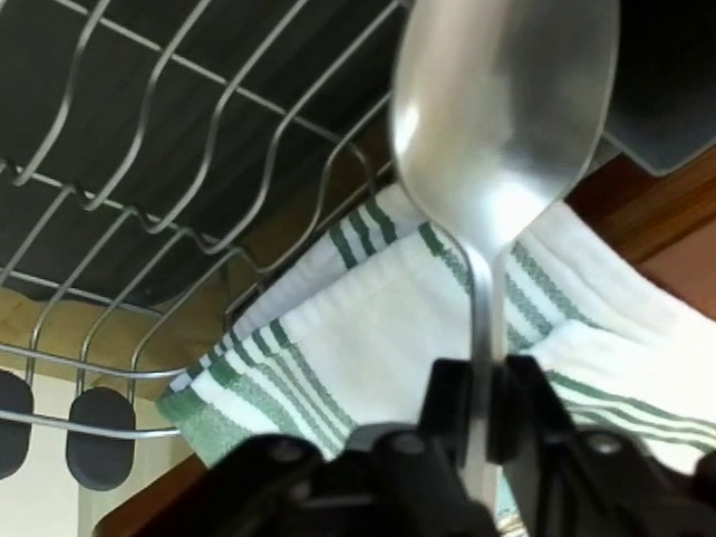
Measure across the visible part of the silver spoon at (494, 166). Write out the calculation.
Physical span: about 3.8 cm
Edge pixels: (391, 139), (571, 187)
Span in the image = sqrt((571 - 391)^2 + (187 - 139)^2) = 186 px
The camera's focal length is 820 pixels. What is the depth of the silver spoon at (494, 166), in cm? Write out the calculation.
Distance from the camera = focal length * physical span / span in the image = 820 * 3.8 / 186 = 16.8 cm
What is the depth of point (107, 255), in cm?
42.9
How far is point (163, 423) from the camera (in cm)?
48.8
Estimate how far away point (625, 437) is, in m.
0.131
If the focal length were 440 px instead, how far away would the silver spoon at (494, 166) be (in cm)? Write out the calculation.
Distance from the camera = focal length * physical span / span in the image = 440 * 3.8 / 186 = 9.0 cm
